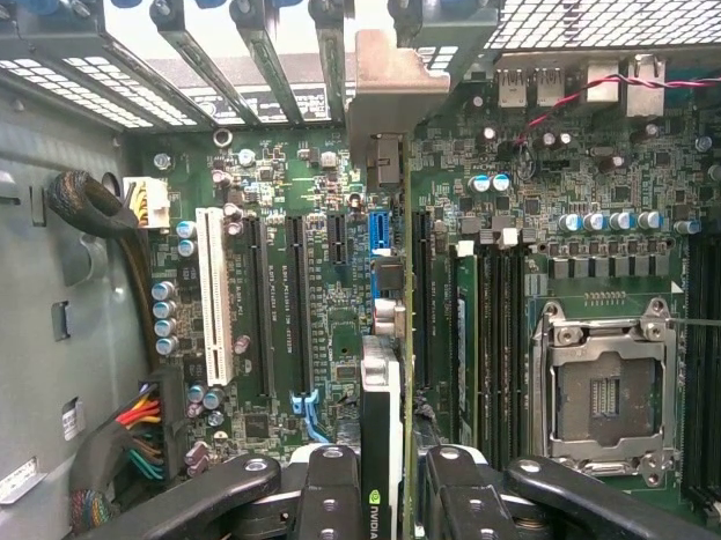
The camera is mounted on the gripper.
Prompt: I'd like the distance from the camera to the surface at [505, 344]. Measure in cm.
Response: around 23.2 cm

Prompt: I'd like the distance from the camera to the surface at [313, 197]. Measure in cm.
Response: around 22.7 cm

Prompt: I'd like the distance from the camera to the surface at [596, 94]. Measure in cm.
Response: around 19.7 cm

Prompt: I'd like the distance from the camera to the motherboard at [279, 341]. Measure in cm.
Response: around 23.1 cm

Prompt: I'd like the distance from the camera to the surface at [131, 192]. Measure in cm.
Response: around 20.1 cm

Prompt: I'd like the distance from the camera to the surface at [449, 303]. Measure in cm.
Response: around 23.1 cm

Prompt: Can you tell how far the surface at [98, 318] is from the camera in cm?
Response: around 19.4 cm

